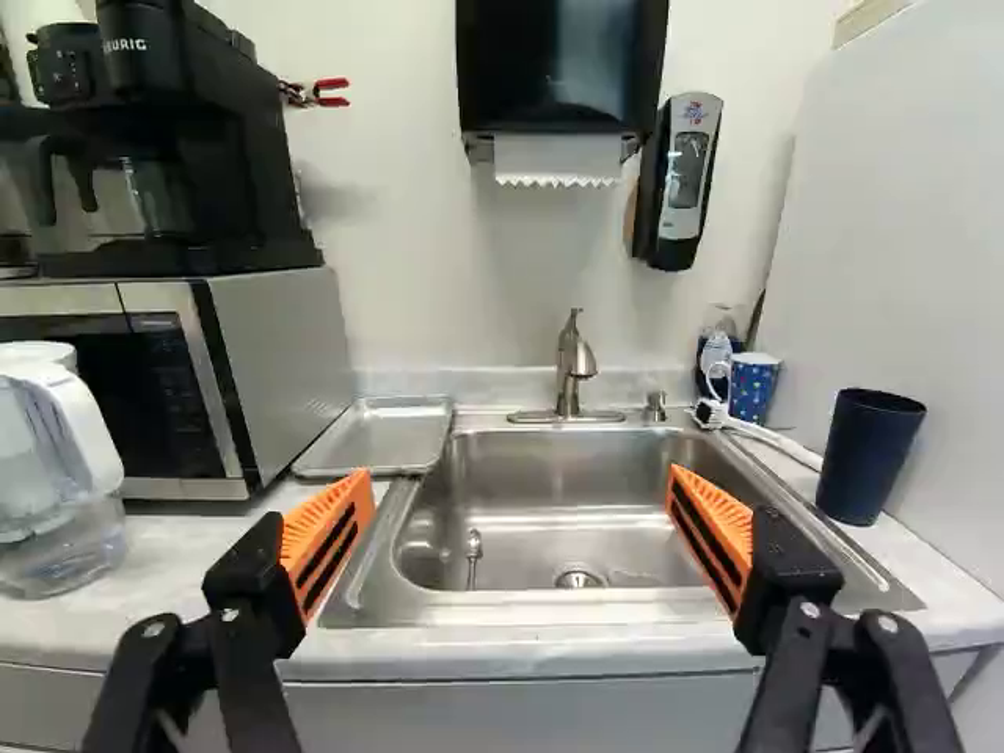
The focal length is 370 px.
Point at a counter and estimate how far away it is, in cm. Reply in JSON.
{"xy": [174, 567], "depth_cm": 44.0}
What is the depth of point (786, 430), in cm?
72.0
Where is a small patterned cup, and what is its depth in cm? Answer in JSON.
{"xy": [752, 394], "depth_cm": 74.5}
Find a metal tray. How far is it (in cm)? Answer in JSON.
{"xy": [378, 435], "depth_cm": 76.3}
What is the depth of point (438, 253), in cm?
80.4
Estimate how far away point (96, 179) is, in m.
0.50
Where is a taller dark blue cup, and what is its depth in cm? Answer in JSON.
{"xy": [866, 455], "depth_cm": 45.9}
